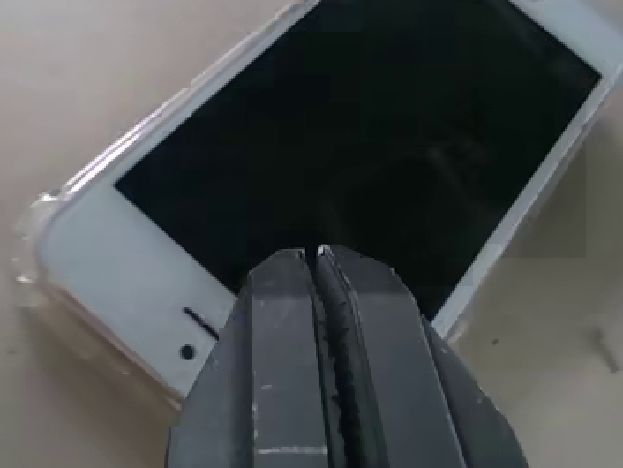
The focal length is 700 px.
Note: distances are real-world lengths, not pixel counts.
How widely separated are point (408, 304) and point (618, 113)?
11.2cm

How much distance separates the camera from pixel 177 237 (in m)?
0.106

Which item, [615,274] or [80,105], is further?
[615,274]

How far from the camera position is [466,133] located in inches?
5.32

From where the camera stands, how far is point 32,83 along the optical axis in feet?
0.380

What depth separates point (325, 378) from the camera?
0.069 m

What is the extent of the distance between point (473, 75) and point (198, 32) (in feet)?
0.180

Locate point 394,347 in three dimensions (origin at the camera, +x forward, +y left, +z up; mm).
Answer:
(70, -8, -11)

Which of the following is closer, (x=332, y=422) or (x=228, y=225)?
(x=332, y=422)

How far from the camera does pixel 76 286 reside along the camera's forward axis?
0.317ft

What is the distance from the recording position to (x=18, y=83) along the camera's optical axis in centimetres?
11.5

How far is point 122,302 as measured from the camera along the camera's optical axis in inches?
3.87

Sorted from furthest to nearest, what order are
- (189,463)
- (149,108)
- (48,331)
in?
(149,108)
(48,331)
(189,463)

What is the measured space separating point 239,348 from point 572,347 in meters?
0.079

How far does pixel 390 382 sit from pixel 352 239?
0.053 m

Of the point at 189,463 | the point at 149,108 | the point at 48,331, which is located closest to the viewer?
the point at 189,463

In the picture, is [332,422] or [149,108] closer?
[332,422]

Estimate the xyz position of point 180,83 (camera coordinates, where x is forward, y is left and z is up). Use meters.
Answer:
(0.127, 0.024, 0.028)

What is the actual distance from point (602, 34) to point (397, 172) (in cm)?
6.7

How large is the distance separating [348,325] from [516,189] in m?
0.070

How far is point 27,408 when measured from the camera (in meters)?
0.093

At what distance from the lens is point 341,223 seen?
118 millimetres

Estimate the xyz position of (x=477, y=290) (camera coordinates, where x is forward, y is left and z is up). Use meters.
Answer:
(0.124, -0.028, -0.010)
